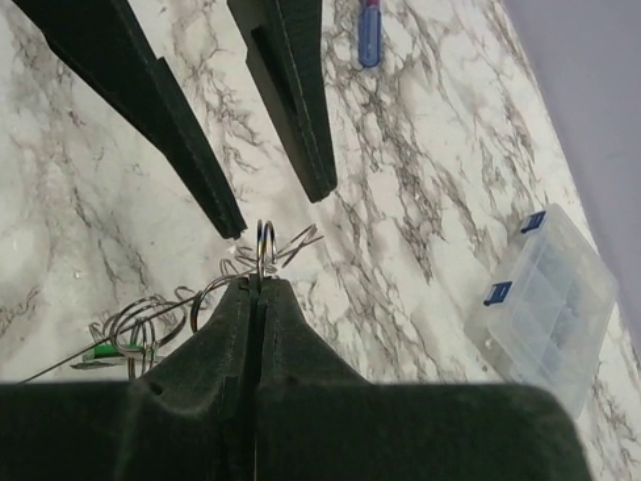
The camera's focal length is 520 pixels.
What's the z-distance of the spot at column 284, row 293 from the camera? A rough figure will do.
About 13cm from the camera.
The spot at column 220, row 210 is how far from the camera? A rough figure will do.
Depth: 13cm.
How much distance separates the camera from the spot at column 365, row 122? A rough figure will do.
Approximately 53cm.
